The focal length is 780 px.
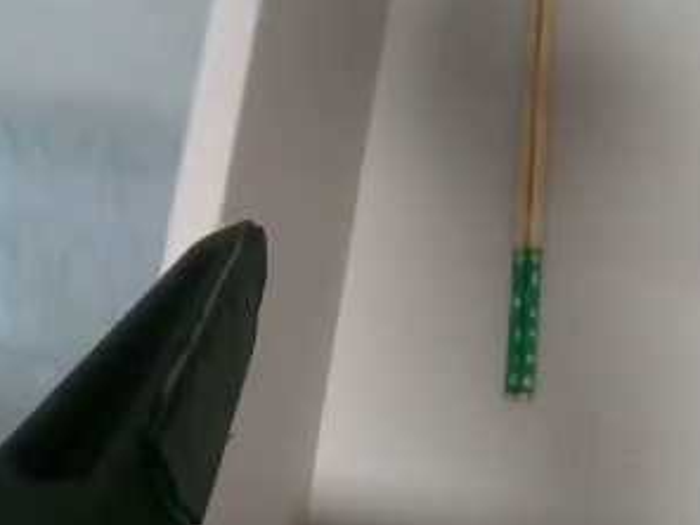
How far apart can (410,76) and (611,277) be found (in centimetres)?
15.0

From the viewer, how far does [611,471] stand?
362 mm

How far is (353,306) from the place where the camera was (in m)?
0.405

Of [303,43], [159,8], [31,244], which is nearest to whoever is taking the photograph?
[303,43]

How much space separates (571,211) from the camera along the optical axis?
38.9 cm

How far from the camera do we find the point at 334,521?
39.5 cm

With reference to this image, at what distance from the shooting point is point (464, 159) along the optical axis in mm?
406

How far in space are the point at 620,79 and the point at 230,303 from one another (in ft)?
1.104

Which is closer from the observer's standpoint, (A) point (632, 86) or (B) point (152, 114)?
(A) point (632, 86)

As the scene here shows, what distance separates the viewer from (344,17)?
1.188ft

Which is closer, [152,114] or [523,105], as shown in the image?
[523,105]

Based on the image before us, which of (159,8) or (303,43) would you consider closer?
(303,43)

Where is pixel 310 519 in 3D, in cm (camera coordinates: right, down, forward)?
(-1.8, 12.8, 39.8)

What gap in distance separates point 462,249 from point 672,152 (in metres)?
0.120

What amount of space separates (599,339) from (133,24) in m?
0.307

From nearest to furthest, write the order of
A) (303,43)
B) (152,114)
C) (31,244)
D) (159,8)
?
(303,43) < (159,8) < (152,114) < (31,244)

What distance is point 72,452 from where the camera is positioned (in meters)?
0.087

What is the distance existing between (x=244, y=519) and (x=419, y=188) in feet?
0.594

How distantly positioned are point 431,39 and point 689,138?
14.6cm

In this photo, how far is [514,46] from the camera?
0.409 metres

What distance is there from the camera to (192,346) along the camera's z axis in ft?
0.327

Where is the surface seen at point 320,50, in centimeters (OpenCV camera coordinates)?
(-1.1, -9.1, 34.2)

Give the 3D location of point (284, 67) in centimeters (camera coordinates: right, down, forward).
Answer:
(-2.4, -7.6, 31.2)
